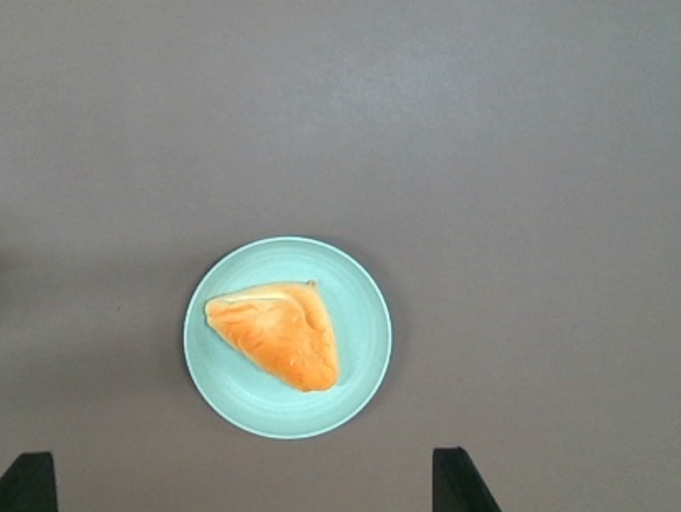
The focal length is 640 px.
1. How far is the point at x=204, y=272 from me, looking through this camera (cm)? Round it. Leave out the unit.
62
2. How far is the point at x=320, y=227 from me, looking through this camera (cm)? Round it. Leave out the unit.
63
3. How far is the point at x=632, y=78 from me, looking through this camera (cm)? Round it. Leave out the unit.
63
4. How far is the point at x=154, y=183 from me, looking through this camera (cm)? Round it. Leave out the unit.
60
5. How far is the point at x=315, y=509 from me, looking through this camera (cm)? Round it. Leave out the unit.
67
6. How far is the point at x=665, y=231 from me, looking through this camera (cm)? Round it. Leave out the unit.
66
